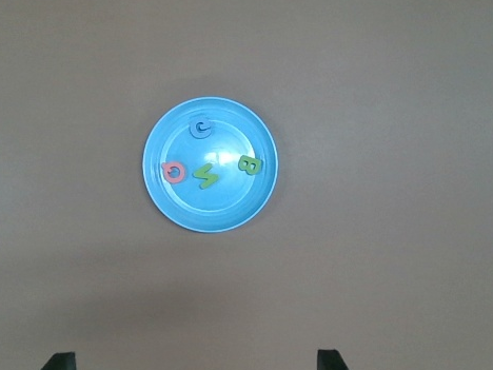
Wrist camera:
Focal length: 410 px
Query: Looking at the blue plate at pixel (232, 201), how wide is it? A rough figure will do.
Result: 20 cm
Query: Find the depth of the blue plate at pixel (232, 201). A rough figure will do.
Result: 62 cm
